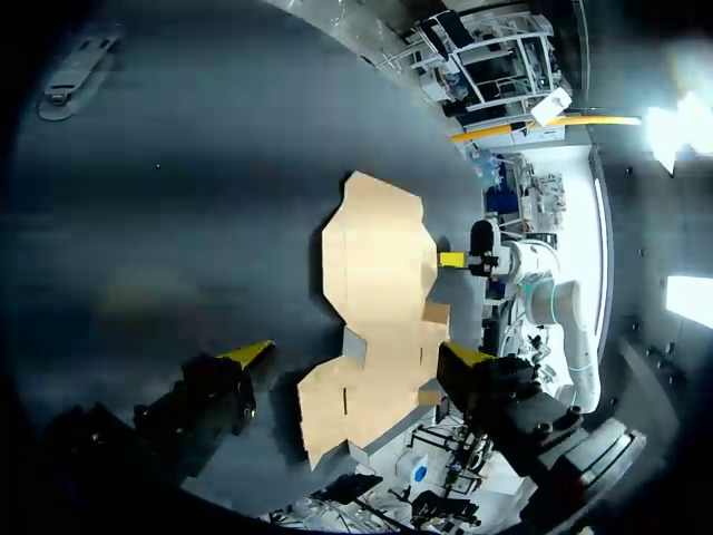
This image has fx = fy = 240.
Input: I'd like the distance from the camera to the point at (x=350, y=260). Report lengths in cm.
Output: 26.6 centimetres
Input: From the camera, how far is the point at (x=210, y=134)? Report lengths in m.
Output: 0.149 metres
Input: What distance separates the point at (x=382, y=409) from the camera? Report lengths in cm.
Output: 31.5 centimetres
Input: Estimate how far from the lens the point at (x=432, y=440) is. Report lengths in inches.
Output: 89.2 inches
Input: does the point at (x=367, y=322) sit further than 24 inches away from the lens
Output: no
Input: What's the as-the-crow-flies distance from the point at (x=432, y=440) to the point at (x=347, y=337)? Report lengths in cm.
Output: 315.2 centimetres
